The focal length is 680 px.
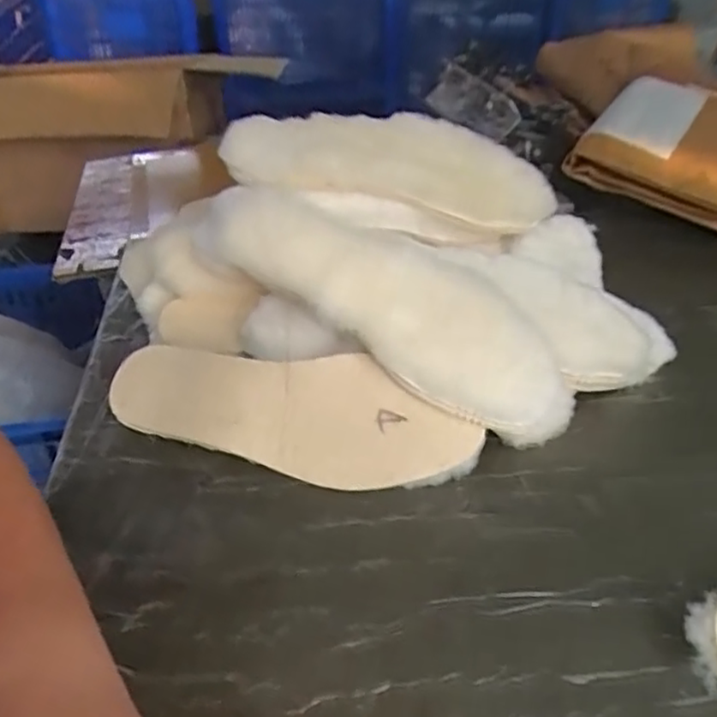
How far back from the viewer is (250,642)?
351 millimetres

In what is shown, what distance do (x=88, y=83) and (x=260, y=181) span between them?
813 mm

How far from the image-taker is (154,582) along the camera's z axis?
37.9 cm

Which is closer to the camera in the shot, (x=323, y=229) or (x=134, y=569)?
(x=134, y=569)

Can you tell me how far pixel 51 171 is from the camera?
1119 millimetres

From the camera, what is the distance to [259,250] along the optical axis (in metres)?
0.482

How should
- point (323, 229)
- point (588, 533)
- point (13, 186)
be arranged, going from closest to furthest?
point (588, 533)
point (323, 229)
point (13, 186)

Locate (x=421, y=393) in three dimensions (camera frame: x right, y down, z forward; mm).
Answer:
(41, 23, 436)

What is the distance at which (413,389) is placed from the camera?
43.6 centimetres

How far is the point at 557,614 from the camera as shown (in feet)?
1.217

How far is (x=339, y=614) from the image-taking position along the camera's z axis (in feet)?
1.211

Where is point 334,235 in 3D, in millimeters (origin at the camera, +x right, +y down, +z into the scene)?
(-17, -85, 468)

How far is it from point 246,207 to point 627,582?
1.172 ft

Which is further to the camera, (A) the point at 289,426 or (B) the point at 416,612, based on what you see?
(A) the point at 289,426

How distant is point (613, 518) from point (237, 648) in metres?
0.241

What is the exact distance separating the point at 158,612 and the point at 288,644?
7.3 cm

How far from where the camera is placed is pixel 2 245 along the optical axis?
120.0 cm

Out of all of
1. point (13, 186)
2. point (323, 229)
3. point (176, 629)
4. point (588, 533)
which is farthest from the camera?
point (13, 186)

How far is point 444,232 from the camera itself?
1.746 ft

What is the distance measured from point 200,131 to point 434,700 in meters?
0.995

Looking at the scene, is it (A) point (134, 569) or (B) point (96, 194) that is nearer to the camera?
(A) point (134, 569)

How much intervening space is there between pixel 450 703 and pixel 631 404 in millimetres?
275

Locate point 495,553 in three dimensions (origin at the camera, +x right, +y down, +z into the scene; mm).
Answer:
(82, 116, 401)
